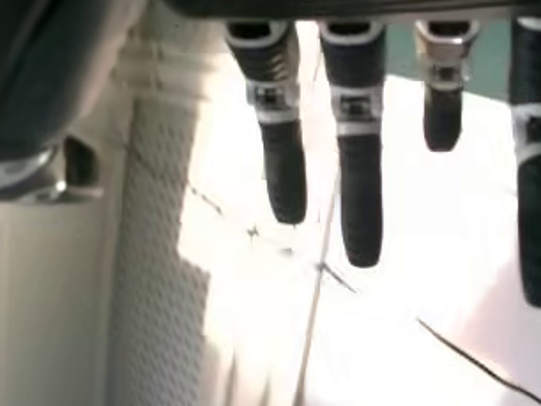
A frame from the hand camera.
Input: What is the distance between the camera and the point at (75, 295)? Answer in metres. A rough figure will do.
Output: 0.99
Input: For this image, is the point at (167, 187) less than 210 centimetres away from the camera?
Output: yes
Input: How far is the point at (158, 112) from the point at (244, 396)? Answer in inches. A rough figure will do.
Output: 16
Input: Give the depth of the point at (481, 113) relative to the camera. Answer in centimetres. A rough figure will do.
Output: 63
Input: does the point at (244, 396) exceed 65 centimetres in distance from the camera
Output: yes
